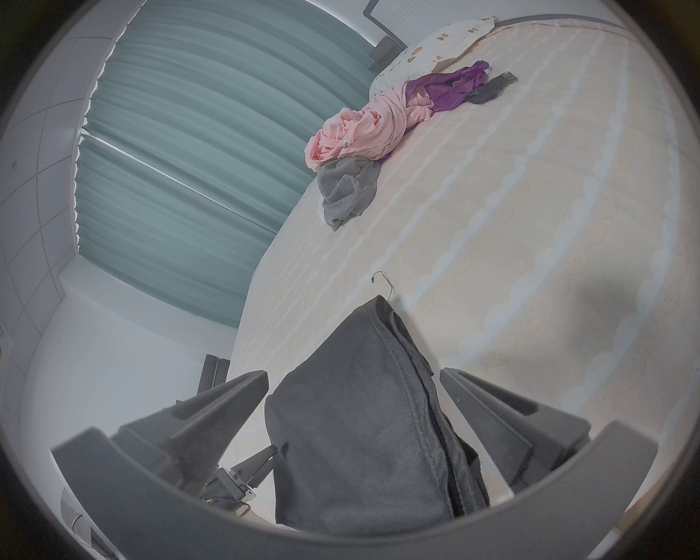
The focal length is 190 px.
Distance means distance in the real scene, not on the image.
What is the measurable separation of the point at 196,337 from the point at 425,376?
2.731 m

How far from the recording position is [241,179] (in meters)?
1.243

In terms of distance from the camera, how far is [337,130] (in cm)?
32.7

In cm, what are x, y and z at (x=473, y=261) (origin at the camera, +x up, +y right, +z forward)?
(1.7, 10.9, 14.9)

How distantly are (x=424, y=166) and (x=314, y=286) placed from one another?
0.972 feet

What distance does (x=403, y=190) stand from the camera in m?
0.274

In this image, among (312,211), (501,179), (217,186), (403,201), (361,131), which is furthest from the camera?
(217,186)

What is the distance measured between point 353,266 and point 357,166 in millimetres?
220

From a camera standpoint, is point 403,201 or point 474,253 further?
point 403,201

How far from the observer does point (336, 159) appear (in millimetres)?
364

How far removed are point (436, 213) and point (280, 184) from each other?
1479mm

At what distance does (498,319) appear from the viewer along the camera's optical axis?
115 millimetres

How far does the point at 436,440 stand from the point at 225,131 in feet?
5.772

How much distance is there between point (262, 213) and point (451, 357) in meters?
1.683

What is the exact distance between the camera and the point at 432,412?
114 millimetres

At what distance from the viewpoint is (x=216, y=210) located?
4.415ft

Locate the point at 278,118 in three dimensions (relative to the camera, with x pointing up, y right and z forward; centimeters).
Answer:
(114.3, -50.3, 102.6)

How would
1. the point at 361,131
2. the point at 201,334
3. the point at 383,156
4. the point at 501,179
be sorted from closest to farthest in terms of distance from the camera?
the point at 501,179, the point at 361,131, the point at 383,156, the point at 201,334

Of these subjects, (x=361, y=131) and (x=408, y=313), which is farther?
(x=361, y=131)

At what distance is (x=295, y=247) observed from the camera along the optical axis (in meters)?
0.661

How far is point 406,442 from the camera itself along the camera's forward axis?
0.113m

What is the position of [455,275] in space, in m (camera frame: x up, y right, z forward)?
(0.005, 0.096, 0.158)

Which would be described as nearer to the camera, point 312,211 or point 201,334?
point 312,211
